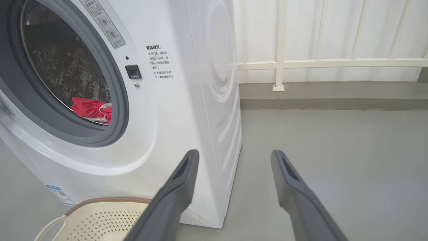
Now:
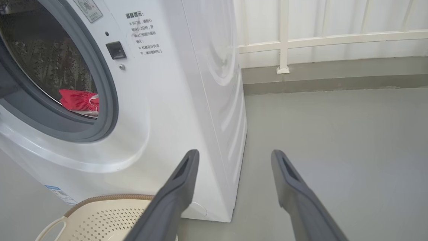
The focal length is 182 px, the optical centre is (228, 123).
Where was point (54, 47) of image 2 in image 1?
[69, 57]
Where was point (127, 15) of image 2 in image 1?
[147, 47]
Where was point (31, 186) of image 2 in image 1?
[28, 186]
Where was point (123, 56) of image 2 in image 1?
[139, 77]
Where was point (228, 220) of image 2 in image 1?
[220, 226]
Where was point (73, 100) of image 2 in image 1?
[84, 107]
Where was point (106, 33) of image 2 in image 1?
[127, 57]
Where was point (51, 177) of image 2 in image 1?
[55, 177]
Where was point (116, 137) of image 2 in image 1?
[122, 144]
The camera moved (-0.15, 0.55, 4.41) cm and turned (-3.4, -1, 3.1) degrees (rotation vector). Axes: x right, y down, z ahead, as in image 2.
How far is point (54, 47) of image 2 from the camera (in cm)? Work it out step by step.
Same point in image 1: (69, 57)
Lens distortion: too large to triangulate
Depth: about 45.3 cm
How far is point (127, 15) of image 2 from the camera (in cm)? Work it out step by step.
Same point in image 1: (147, 47)
Lens distortion: small
Without the rotation = (147, 47) rotated by (3.4, 1, -3.1) degrees = (144, 39)
Shift in y = 39 - 15 = 24 px
Pixels from centre = 39 - 123 = -84 px
Depth = (focal length * move down - pixels from centre * move ahead) / shift = (182 * 0.55 - (-84) * 4.41) / 24 = (100.1 - (-370.44)) / 24 = 470.54 / 24 = 19.6 cm
